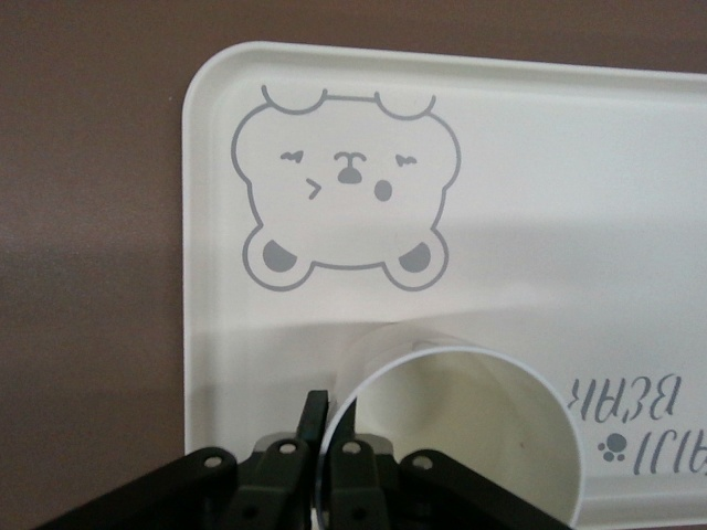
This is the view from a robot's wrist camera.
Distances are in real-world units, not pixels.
The vector from point (346,388) to point (217,353) has a length of 0.072 m.
The depth of point (658,98) is 0.210 m.
Measured in 3D, the distance from point (560,377) to point (658,98) is 0.146 m.
The camera sees point (510,295) at a depth of 0.207 m.
The camera is separated from point (346,388) by 0.147 m.
The depth of point (560,377) is 0.213 m.
The direct distance between point (250,415) and point (609,191) works out to 0.203 m.
The camera is separated from point (217,353) by 0.190 m.
